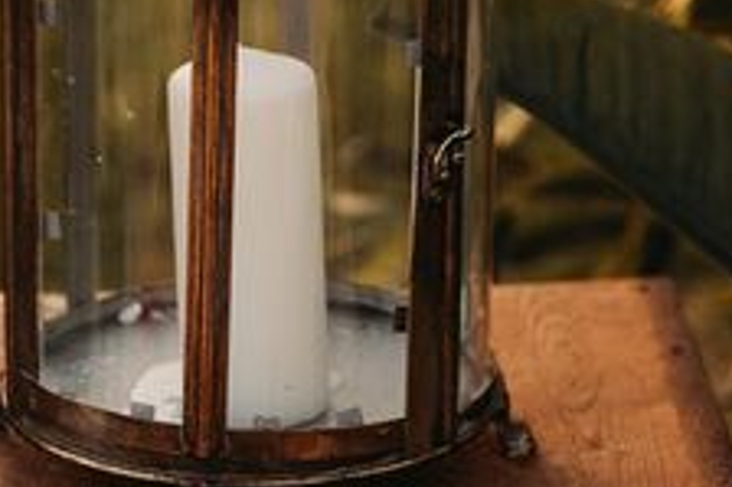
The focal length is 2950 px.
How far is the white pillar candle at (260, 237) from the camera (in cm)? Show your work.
Edge pixels: (241, 47), (255, 427)
Physical span ≈ 16.8 cm
Span in pixels = √((255 - 241)² + (427 - 47)²) = 380 px
Depth = focal length × physical span / span in pixels = 2950 × 16.8 / 380 = 130.4 cm
